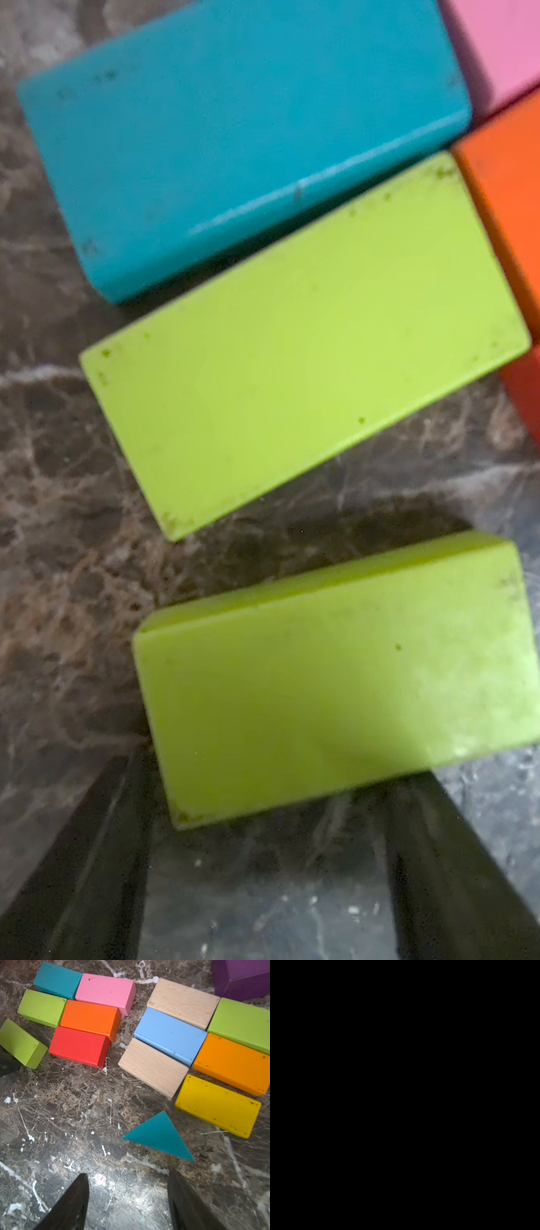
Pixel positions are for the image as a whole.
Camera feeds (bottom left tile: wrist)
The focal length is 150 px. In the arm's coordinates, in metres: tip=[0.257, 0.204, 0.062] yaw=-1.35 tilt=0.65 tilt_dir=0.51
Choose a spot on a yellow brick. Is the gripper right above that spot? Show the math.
Yellow brick: at (218, 1104)
Where the gripper would land: (141, 1159)
Offset right in the picture ≈ 0.065 m
Offset up in the picture ≈ 0.047 m
Picture right, in the arm's axes = (cos(yaw), sin(yaw)) = (cos(-1.35), sin(-1.35)) = (0.219, -0.976)
Picture up, in the arm's axes = (-sin(yaw), cos(yaw)) = (0.976, 0.219)
Move = offset right × picture right + offset up × picture up = 0.065 × (0.219, -0.976) + 0.047 × (0.976, 0.219) = (0.060, -0.053) m
New position = tip + move = (0.257, 0.204) + (0.060, -0.053) = (0.317, 0.151) m
Length of the move = √(0.060² + (-0.053)²) = 0.080 m
Lined up (within 0.02 m)? 0.080 ≥ 0.02, so no
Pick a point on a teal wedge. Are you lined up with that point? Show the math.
Teal wedge: at (159, 1138)
Where the gripper would land: (141, 1159)
Offset right in the picture ≈ 0.018 m
Offset up in the picture ≈ 0.023 m
Picture right, in the arm's axes = (cos(yaw), sin(yaw)) = (cos(-1.35), sin(-1.35)) = (0.219, -0.976)
Picture up, in the arm's axes = (-sin(yaw), cos(yaw)) = (0.976, 0.219)
Move = offset right × picture right + offset up × picture up = 0.018 × (0.219, -0.976) + 0.023 × (0.976, 0.219) = (0.026, -0.013) m
New position = tip + move = (0.257, 0.204) + (0.026, -0.013) = (0.283, 0.191) m
Length of the move = √(0.026² + (-0.013)²) = 0.029 m
Lined up (within 0.02 m)? 0.029 ≥ 0.02, so no
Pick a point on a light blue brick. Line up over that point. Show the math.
Light blue brick: at (170, 1034)
Where the gripper would land: (141, 1159)
Offset right in the picture ≈ 0.029 m
Offset up in the picture ≈ 0.107 m
Picture right, in the arm's axes = (cos(yaw), sin(yaw)) = (cos(-1.35), sin(-1.35)) = (0.219, -0.976)
Picture up, in the arm's axes = (-sin(yaw), cos(yaw)) = (0.976, 0.219)
Move = offset right × picture right + offset up × picture up = 0.029 × (0.219, -0.976) + 0.107 × (0.976, 0.219) = (0.111, -0.005) m
New position = tip + move = (0.257, 0.204) + (0.111, -0.005) = (0.368, 0.199) m
Length of the move = √(0.111² + (-0.005)²) = 0.111 m
Lined up before the move (within 0.02 m)? 0.111 ≥ 0.02, so no
